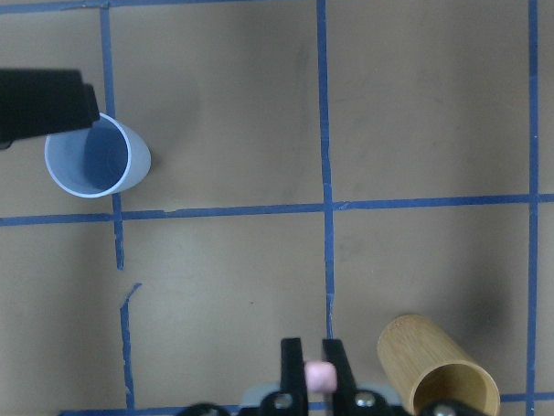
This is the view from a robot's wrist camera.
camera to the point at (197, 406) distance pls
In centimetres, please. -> 10.8
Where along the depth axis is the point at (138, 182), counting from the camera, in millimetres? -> 453
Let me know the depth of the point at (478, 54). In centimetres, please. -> 47.1
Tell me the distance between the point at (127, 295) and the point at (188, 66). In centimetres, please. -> 27.7
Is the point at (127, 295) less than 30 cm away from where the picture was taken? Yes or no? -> no
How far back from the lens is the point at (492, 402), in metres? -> 0.377
